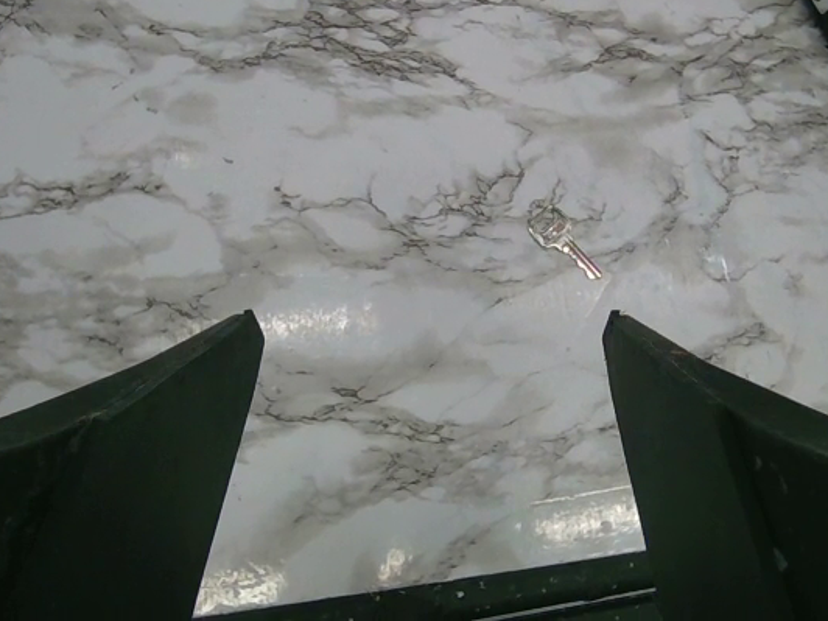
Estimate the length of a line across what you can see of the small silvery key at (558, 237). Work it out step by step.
Real span ≈ 5.5 cm
Edges: (536, 214), (599, 278)
Span in the image = √((599 - 536)² + (278 - 214)²) = 90 px
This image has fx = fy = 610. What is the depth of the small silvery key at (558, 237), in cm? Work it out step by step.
Depth = focal length · real span / span in the image = 610 · 5.5 / 90 = 37.3 cm
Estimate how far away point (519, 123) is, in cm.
38.7
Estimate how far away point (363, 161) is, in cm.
36.6
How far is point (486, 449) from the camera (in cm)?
33.6
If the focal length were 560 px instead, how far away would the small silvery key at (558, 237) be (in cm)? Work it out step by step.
Depth = focal length · real span / span in the image = 560 · 5.5 / 90 = 34.2 cm
